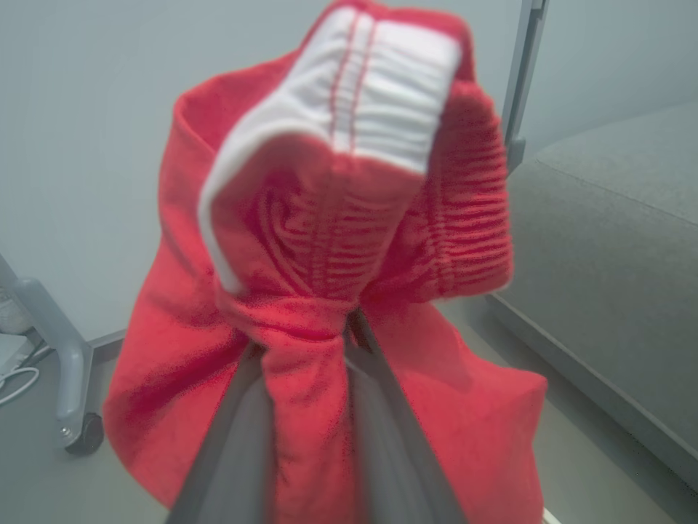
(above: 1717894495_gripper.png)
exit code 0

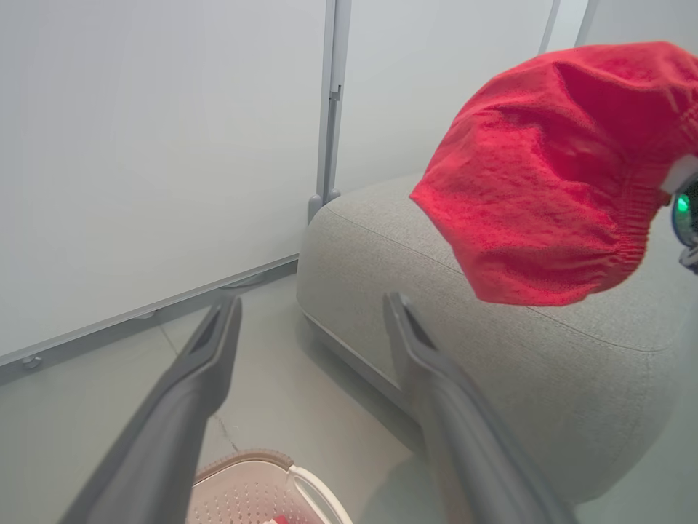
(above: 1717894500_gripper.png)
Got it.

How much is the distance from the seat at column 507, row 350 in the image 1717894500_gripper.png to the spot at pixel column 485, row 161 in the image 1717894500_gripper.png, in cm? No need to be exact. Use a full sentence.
The segment joining the seat at column 507, row 350 in the image 1717894500_gripper.png and the spot at pixel column 485, row 161 in the image 1717894500_gripper.png has a length of 30cm.
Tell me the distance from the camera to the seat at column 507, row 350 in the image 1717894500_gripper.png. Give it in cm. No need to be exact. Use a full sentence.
The distance between the lens and the seat at column 507, row 350 in the image 1717894500_gripper.png is 42cm.
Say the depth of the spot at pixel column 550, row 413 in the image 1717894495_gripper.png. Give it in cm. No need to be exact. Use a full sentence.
The distance between the lens and the spot at pixel column 550, row 413 in the image 1717894495_gripper.png is 56cm.
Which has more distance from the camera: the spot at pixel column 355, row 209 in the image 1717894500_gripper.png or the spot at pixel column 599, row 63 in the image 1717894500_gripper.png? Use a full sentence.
Comparing the spot at pixel column 599, row 63 in the image 1717894500_gripper.png with the spot at pixel column 355, row 209 in the image 1717894500_gripper.png, the object at greater depth is the spot at pixel column 355, row 209 in the image 1717894500_gripper.png.
